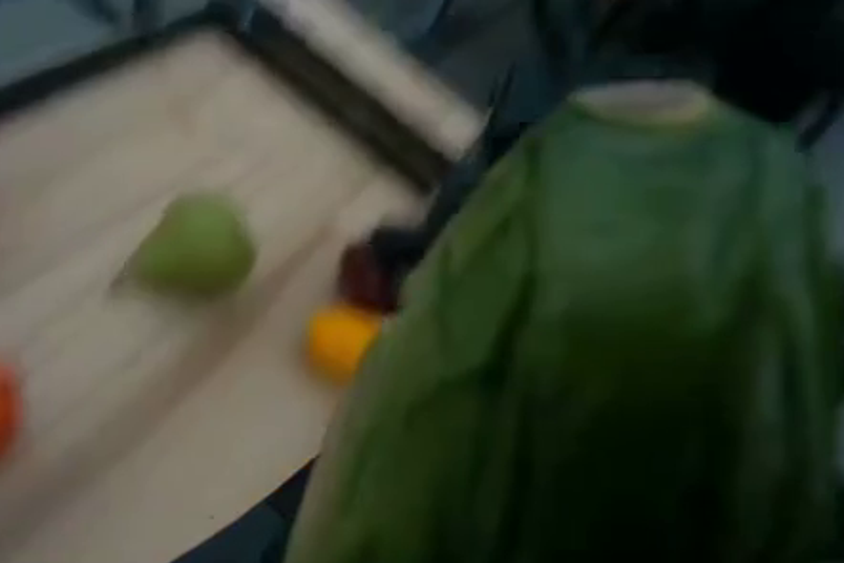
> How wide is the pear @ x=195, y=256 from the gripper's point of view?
The pear @ x=195, y=256: about 7.6 cm.
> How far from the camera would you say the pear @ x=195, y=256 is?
46.3 cm from the camera.
